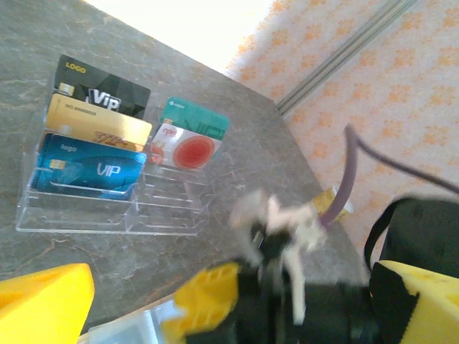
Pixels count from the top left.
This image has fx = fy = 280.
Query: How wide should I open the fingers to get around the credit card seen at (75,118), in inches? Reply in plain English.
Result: The true width of the credit card seen at (75,118) is 1.2 inches.
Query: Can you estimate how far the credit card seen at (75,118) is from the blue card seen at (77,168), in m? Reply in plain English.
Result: The real-world distance between the blue card seen at (77,168) and the credit card seen at (75,118) is approximately 0.044 meters.
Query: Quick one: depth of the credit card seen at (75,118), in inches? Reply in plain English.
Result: Seen from the camera, the credit card seen at (75,118) lies at a depth of 9.4 inches.
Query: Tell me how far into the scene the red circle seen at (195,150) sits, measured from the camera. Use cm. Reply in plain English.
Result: The z-distance from the camera to the red circle seen at (195,150) is 33.8 centimeters.
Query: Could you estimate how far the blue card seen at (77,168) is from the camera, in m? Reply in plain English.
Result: Seen from the camera, the blue card seen at (77,168) lies at a depth of 0.250 meters.
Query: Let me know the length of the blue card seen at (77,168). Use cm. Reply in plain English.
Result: The actual length of the blue card seen at (77,168) is close to 8.8 centimeters.
